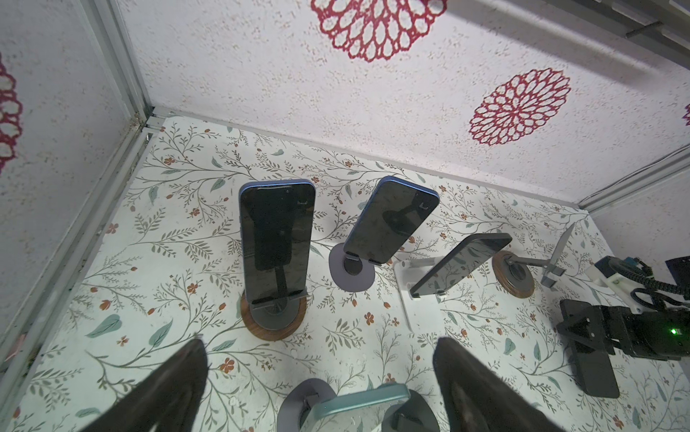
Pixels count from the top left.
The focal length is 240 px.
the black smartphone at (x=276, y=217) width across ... 69 mm.
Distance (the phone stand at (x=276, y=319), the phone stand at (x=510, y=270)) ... 472 mm.
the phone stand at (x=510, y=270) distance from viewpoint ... 488 mm.
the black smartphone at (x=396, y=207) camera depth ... 283 mm.
